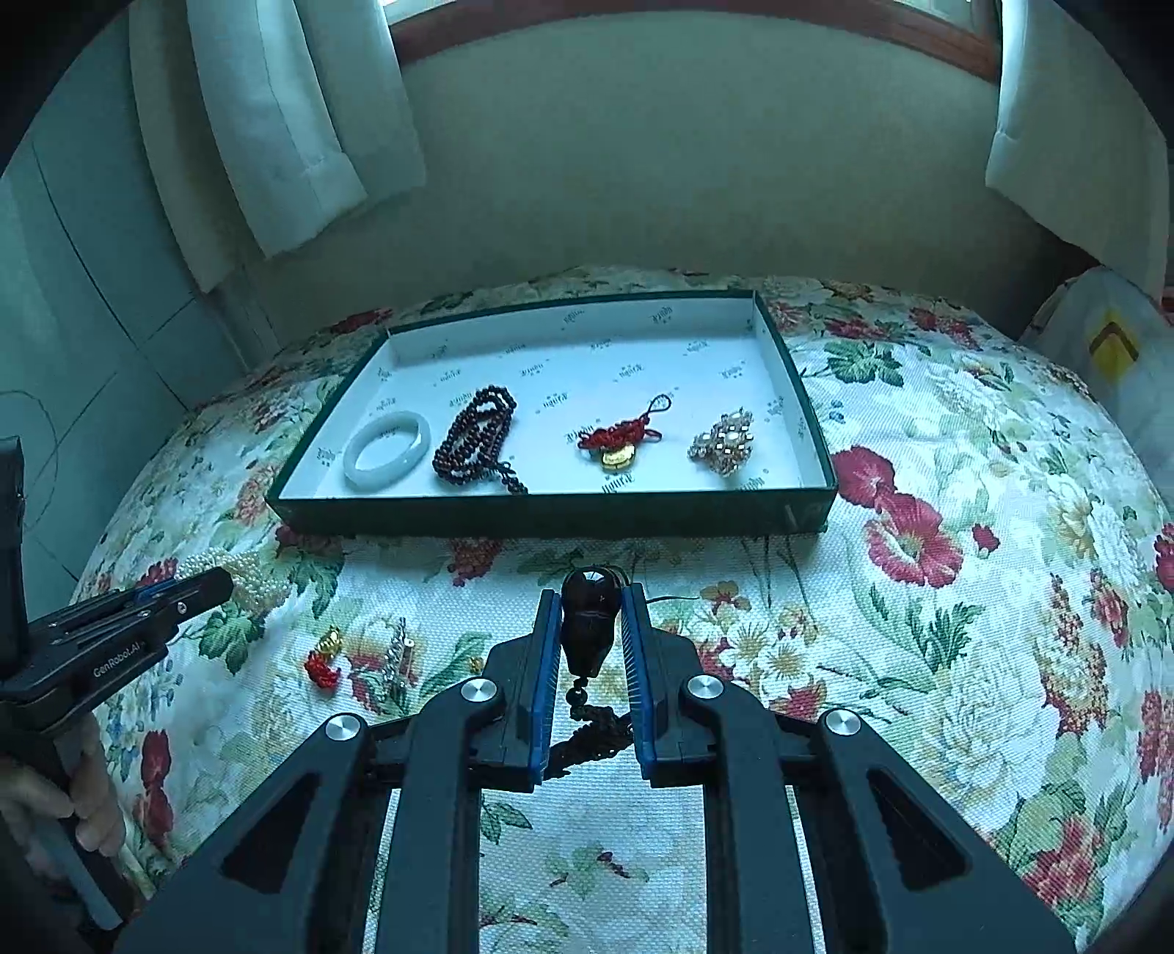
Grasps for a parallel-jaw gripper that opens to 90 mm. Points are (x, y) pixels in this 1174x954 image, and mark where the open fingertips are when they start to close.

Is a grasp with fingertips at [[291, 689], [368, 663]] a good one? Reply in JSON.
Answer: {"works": true}

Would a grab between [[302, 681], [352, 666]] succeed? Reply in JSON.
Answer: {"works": true}

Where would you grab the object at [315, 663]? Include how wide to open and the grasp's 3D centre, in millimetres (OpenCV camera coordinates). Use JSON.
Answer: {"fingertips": [[289, 669], [366, 676]], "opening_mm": 55, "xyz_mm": [-136, 93, 187]}

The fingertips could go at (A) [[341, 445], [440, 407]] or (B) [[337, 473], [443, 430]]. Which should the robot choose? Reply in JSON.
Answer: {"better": "B", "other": "slips"}

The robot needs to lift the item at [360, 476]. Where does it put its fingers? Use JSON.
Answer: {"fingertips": [[337, 485], [440, 418]]}

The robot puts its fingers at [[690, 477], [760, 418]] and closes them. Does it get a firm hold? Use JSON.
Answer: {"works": true}

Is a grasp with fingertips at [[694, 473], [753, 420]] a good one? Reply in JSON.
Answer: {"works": true}

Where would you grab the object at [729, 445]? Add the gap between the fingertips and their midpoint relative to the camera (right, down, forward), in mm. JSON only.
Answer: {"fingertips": [[675, 459], [773, 446]], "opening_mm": 58, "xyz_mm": [75, -22, 245]}

